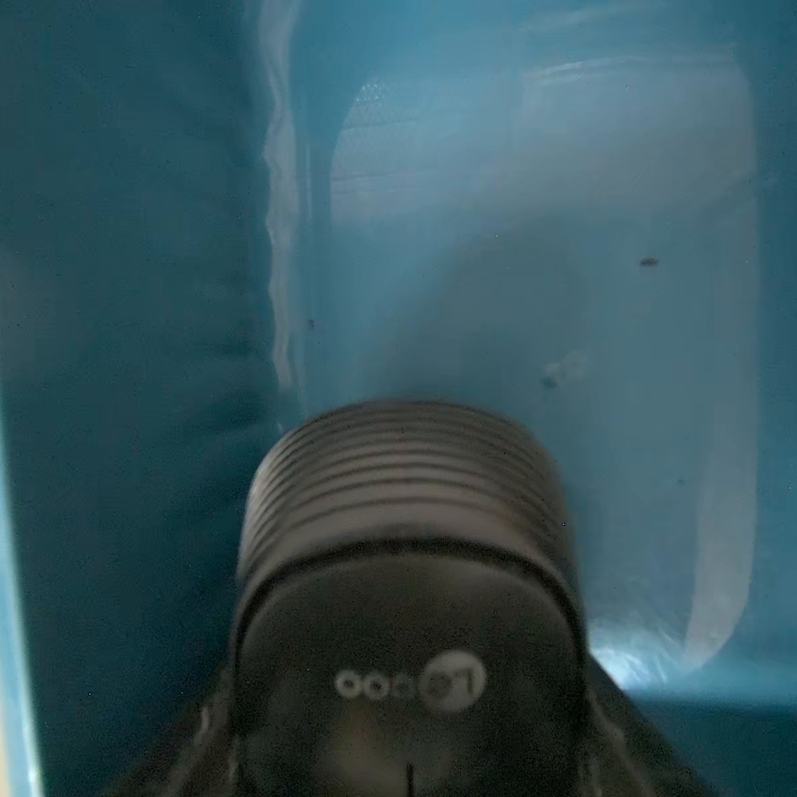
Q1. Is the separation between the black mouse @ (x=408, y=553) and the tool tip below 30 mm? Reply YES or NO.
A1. NO

